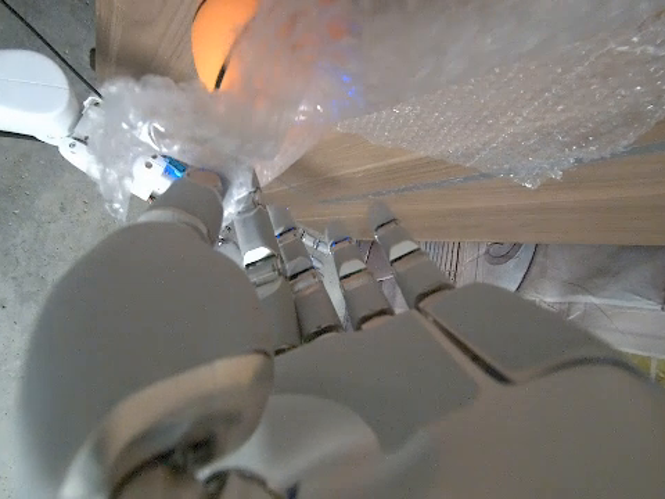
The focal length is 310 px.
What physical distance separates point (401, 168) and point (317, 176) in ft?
0.57

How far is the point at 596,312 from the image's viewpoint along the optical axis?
1.814 feet

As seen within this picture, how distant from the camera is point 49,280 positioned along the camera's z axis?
580 millimetres

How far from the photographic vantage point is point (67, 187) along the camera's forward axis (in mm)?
600

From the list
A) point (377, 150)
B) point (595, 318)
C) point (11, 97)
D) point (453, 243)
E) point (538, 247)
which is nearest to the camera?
point (11, 97)

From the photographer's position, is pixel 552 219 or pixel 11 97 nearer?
pixel 11 97

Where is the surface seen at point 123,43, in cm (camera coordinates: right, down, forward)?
(-26.7, -24.2, 36.6)

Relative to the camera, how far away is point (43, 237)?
57.3 centimetres

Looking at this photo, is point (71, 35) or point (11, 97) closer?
point (11, 97)

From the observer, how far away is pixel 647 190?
1.323 ft

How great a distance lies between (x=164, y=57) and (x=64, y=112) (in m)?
0.14

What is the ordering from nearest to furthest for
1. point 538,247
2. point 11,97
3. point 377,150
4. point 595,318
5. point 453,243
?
point 11,97 < point 377,150 < point 595,318 < point 538,247 < point 453,243

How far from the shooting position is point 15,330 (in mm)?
544

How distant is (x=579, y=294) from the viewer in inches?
22.74

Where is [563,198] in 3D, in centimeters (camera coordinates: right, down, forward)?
(30.4, -6.1, 46.5)

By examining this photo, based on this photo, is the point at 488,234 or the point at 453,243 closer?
the point at 488,234

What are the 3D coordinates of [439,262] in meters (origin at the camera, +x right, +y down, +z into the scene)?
(0.253, 0.031, 0.792)

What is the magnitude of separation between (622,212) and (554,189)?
0.316ft

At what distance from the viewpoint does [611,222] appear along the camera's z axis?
1.622 feet

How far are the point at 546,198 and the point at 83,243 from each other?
2.839 feet

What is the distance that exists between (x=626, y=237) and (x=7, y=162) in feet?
3.56

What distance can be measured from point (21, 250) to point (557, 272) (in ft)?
3.40

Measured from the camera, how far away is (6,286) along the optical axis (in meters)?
0.53
